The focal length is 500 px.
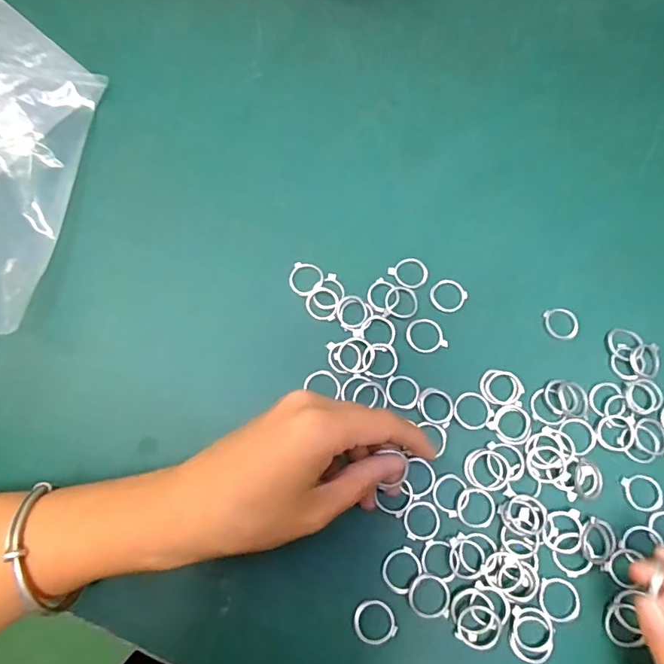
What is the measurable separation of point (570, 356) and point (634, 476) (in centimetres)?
7.6

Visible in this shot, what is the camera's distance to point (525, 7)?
38.9 cm

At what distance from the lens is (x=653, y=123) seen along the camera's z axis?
0.364 metres

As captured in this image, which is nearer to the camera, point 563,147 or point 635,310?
point 635,310

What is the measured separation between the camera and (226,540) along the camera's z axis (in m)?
0.209

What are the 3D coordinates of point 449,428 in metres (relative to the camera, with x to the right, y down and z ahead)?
(0.070, 0.058, 0.296)

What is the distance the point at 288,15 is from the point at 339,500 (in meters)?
0.362

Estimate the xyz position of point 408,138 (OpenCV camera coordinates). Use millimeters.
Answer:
(54, -136, 354)

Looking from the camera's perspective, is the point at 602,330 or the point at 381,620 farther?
the point at 602,330

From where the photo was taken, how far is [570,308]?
319 millimetres

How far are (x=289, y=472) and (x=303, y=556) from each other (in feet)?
0.299

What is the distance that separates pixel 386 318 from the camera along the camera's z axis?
0.316m

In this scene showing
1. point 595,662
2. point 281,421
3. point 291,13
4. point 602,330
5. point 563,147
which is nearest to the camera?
point 281,421

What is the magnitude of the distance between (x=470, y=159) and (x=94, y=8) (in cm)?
30.4

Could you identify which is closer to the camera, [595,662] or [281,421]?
[281,421]

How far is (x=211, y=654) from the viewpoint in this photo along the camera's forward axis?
264 millimetres

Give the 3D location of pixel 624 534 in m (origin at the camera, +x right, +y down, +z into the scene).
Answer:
(0.164, 0.114, 0.280)

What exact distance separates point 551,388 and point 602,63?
254mm

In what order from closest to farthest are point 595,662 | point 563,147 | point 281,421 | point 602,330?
point 281,421, point 595,662, point 602,330, point 563,147

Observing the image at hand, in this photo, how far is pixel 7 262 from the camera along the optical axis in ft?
1.017

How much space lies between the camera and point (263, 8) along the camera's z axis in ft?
1.283

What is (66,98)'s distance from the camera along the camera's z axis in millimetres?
351

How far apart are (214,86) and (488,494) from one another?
1.106 ft
